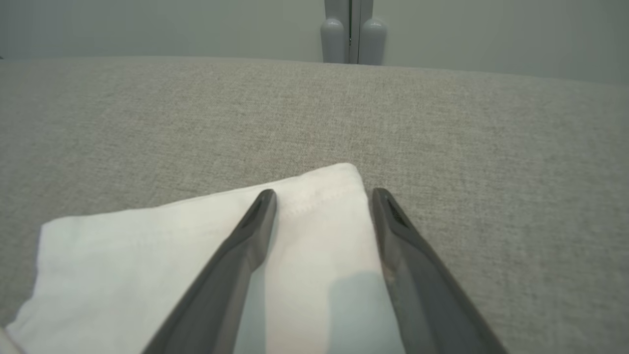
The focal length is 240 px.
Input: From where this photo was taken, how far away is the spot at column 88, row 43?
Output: Looks like 0.457 m.
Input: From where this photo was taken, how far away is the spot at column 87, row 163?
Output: Looks like 0.136 m.
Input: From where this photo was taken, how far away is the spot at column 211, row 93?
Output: Looks like 0.165 m.
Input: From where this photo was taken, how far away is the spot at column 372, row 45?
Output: Looks like 0.397 m.
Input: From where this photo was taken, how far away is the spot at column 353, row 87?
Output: Looks like 0.160 m.
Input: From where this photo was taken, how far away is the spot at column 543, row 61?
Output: Looks like 0.355 m.
